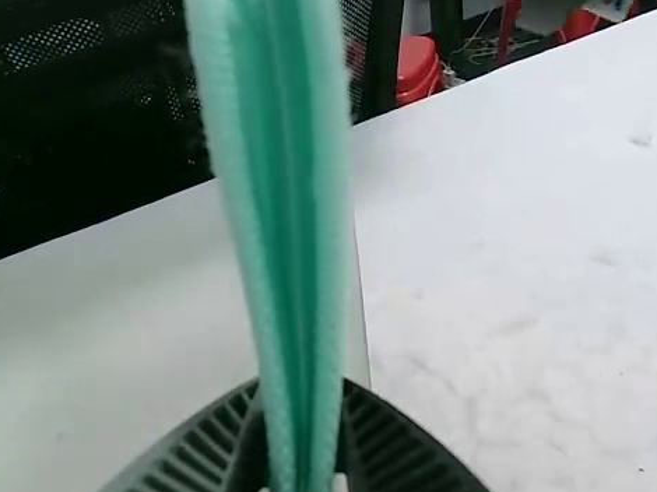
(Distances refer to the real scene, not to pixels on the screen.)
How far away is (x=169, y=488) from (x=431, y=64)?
4.512 feet

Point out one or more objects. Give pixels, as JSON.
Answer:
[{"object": "pouch", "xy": [287, 196]}]

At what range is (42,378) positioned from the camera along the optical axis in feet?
1.11

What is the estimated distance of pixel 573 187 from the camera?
15.10 inches

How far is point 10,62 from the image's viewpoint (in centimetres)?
45.2

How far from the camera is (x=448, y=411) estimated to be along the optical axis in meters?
0.28

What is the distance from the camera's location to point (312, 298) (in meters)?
0.10

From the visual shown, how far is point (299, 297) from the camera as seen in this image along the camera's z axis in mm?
106

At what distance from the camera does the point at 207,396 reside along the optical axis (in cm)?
30.9

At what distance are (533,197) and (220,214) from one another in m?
0.20

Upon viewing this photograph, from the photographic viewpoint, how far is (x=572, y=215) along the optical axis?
36.5 centimetres

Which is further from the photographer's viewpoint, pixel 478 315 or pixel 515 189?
pixel 515 189

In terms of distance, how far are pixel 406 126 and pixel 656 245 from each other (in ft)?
0.67

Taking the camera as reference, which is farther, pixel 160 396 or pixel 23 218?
pixel 23 218

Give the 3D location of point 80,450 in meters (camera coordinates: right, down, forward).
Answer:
(-0.118, 0.097, 0.297)

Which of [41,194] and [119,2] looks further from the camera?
[41,194]

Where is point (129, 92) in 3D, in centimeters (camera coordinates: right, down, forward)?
(-15.9, -12.2, 50.7)

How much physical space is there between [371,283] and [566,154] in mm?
164
